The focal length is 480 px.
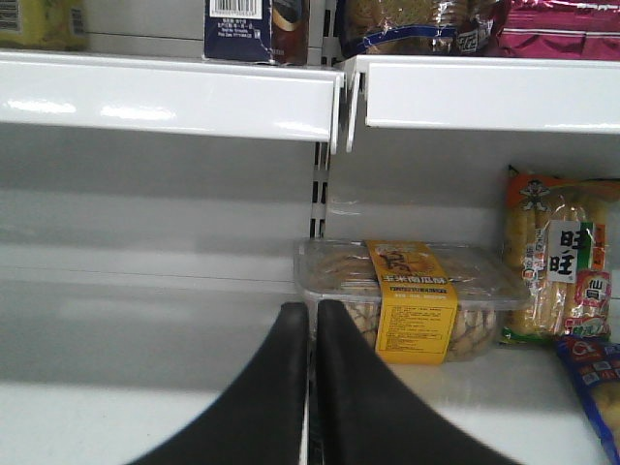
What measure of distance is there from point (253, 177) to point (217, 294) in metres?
0.164

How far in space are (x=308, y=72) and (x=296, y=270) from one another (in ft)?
1.020

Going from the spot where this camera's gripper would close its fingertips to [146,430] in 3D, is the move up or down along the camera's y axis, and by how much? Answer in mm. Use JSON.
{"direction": "down", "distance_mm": 146}

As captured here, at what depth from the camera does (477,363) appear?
508 millimetres

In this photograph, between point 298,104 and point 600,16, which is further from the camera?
point 600,16

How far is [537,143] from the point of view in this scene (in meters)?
0.568

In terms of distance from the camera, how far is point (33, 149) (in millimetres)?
581

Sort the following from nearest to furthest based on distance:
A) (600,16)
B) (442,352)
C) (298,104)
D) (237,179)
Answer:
1. (298,104)
2. (600,16)
3. (442,352)
4. (237,179)

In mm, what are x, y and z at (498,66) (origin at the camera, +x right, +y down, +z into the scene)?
(81, -67, 209)

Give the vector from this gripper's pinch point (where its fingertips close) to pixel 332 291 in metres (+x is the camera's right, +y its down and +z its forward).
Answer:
(0.020, 0.039, 0.344)

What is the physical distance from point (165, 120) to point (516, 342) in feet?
1.574

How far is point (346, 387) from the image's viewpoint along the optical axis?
3.06 inches

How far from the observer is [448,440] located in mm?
63

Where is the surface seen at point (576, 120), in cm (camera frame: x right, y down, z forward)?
(11.5, -4.4, 20.9)

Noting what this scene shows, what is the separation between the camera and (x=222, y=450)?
0.197ft

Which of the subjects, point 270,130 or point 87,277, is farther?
point 87,277

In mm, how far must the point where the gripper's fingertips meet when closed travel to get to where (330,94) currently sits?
132

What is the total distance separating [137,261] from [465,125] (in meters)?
0.522

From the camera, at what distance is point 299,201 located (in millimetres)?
598

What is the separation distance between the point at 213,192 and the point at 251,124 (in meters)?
0.388

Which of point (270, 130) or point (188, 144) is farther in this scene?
point (188, 144)

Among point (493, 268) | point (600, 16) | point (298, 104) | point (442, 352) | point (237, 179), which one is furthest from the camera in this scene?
point (237, 179)

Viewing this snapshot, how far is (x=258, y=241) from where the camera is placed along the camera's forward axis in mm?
616

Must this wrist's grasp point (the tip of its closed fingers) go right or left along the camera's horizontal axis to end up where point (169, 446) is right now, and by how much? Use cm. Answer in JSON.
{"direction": "left", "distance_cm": 1.8}

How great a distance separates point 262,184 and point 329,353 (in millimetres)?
510

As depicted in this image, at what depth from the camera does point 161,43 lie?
1.766ft

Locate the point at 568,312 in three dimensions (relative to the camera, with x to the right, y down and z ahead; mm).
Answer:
(287, 103, 538)
